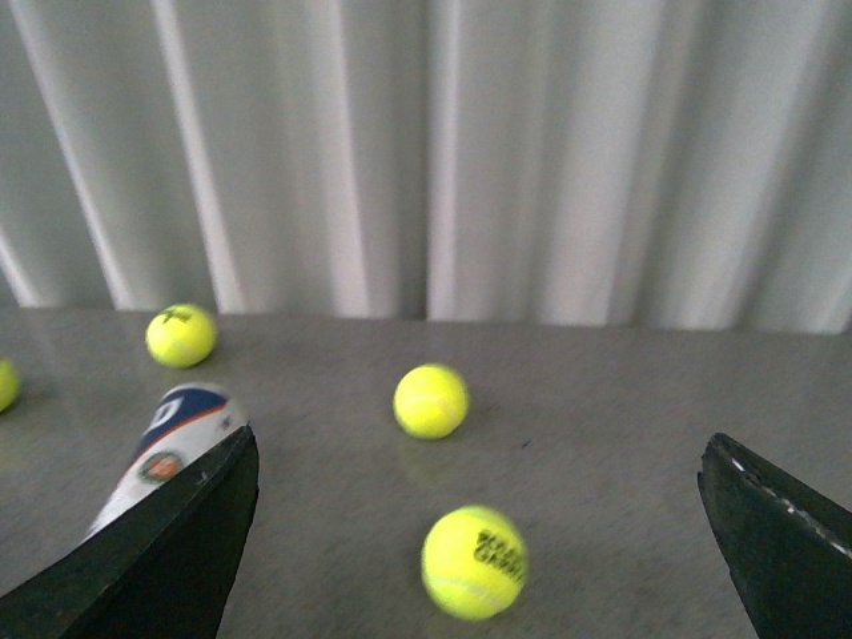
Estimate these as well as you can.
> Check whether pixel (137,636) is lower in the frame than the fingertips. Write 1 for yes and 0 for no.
1.
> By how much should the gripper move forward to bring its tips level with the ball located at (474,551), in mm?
136 millimeters.
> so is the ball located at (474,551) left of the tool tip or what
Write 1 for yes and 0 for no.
0
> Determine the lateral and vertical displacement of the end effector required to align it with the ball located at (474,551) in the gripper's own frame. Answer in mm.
21 millimeters right, 214 millimeters down.
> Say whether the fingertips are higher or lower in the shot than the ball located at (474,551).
Higher.
